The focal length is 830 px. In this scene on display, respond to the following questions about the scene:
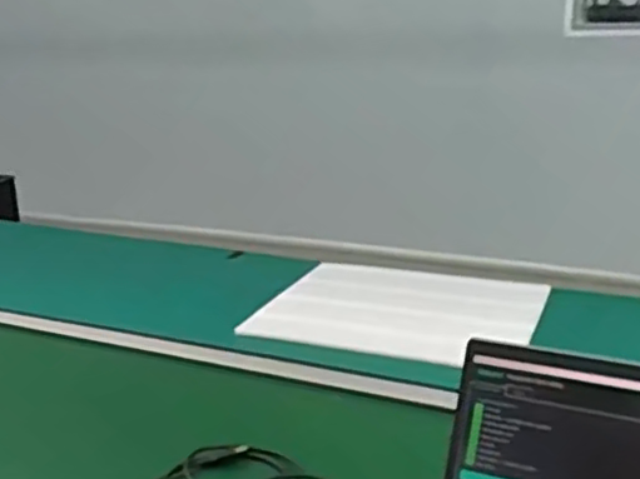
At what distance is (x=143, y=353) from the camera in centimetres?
116.4

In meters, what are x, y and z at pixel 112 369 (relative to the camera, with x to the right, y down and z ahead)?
(-0.295, 0.187, 1.157)

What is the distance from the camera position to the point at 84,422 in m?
1.131

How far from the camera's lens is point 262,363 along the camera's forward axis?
1.100 meters

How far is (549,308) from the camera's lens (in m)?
1.225

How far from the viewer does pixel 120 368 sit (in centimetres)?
115.7

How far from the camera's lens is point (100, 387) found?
3.748ft

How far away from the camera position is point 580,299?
1.259 metres

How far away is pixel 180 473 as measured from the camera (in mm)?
823

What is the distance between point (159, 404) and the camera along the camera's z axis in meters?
1.121

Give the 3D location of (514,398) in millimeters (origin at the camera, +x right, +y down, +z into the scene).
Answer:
(136, 114, 585)

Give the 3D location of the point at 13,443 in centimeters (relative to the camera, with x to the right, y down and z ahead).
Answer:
(-42.4, 28.3, 111.6)
